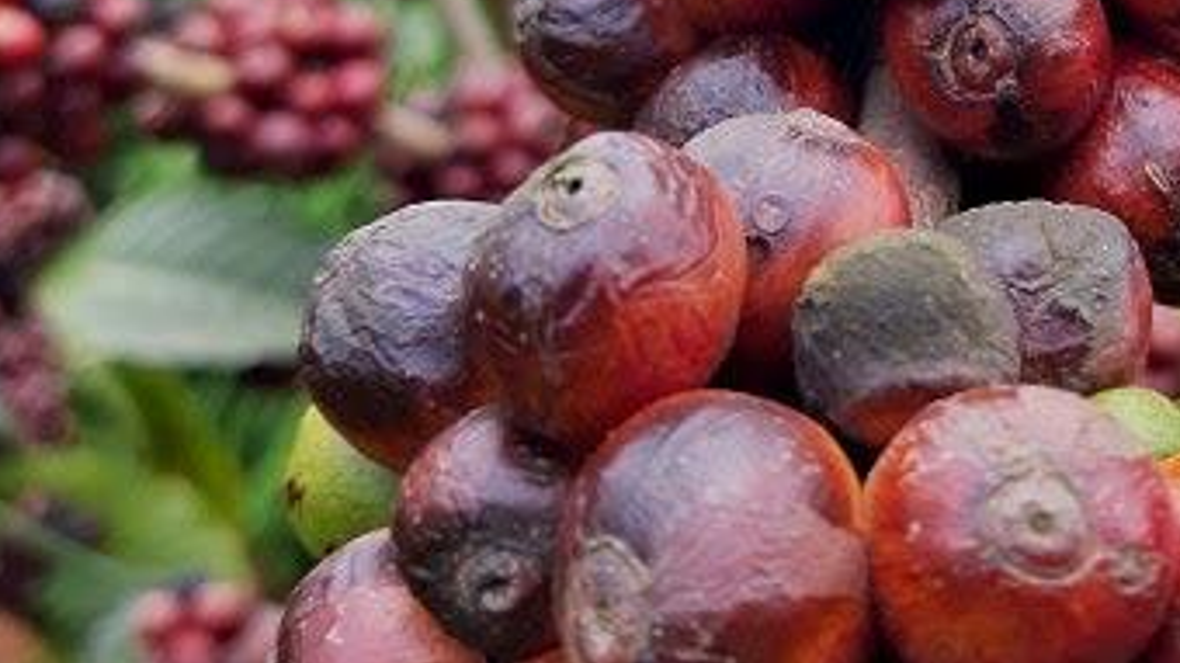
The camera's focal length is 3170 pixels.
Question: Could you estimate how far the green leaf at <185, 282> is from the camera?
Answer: It's roughly 862 millimetres from the lens.

